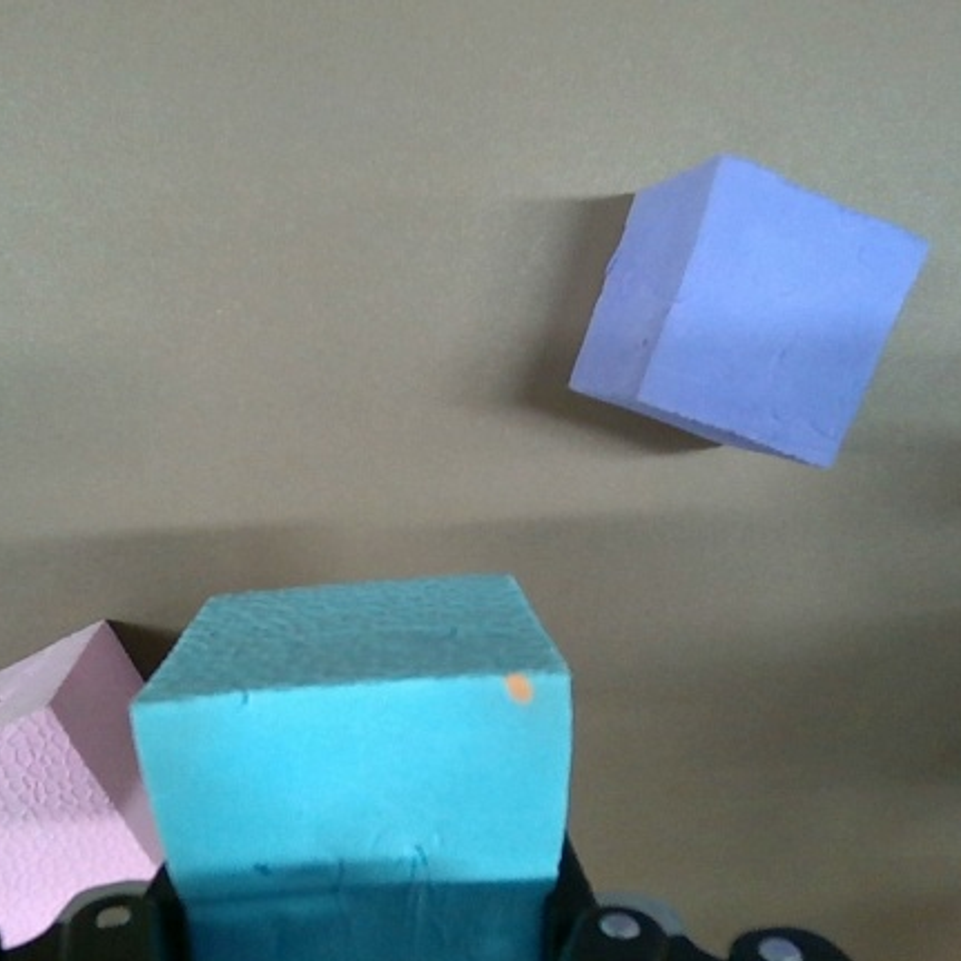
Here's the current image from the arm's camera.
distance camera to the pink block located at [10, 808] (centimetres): 21.9
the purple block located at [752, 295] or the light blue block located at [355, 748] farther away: purple block
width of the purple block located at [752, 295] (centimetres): 7.9
